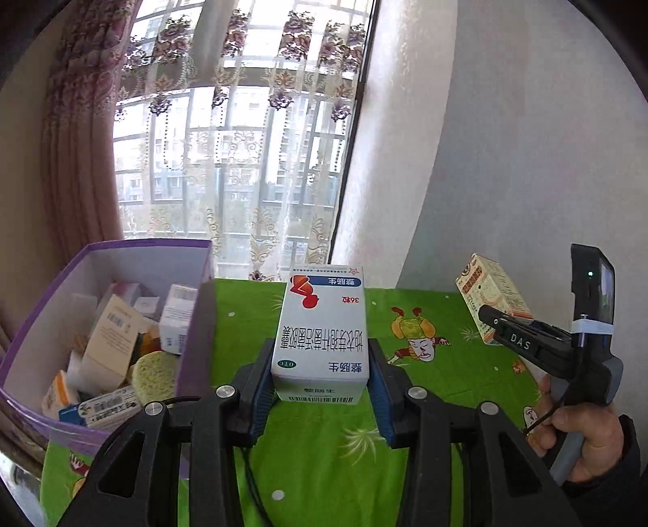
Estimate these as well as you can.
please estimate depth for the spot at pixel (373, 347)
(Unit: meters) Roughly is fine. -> 0.11 m.
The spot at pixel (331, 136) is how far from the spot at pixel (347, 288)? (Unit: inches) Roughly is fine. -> 26 in.
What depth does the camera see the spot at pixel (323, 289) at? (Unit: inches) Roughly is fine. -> 5 in.
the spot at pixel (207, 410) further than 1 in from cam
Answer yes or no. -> Yes.
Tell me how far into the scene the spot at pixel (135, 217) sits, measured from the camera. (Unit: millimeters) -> 682 mm.
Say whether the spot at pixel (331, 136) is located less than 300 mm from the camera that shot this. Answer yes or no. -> No.
